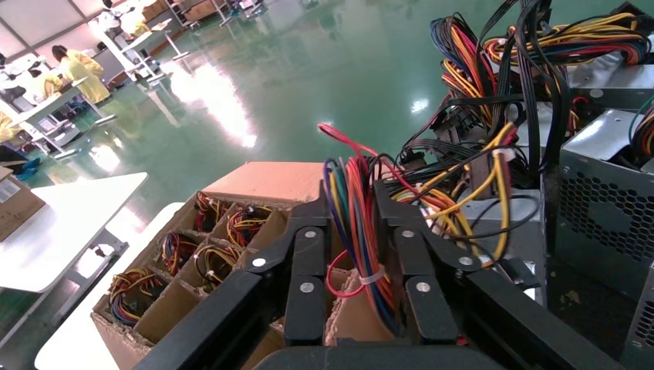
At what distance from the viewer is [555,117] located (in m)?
0.23

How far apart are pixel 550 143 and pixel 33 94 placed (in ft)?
23.56

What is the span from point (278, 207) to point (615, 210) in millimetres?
403

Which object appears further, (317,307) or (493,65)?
(493,65)

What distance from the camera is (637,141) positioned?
235mm

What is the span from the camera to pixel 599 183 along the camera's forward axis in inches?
10.08

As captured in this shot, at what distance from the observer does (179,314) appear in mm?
489

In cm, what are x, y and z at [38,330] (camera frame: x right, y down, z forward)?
(-172.7, 84.4, 198.1)

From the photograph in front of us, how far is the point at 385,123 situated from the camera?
2.27 metres

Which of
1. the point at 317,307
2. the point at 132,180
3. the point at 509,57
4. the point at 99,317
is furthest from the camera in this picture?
the point at 132,180

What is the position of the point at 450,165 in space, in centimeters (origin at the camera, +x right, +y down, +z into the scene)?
(9.6, -1.8, 26.7)

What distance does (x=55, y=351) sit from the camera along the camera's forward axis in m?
0.87

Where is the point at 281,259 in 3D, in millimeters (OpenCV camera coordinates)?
(-14, 22, 102)

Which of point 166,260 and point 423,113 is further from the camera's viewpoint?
point 423,113

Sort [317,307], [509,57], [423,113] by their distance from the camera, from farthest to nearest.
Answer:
[423,113] → [509,57] → [317,307]

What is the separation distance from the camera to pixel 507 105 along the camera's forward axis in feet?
0.91

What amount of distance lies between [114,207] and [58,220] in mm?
362

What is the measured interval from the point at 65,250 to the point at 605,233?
5.197 feet

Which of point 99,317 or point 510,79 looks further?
point 99,317

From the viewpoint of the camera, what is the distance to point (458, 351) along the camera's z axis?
0.06 meters

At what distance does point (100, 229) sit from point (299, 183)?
3.716 ft

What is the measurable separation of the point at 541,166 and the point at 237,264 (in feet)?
1.26

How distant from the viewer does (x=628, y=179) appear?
234mm
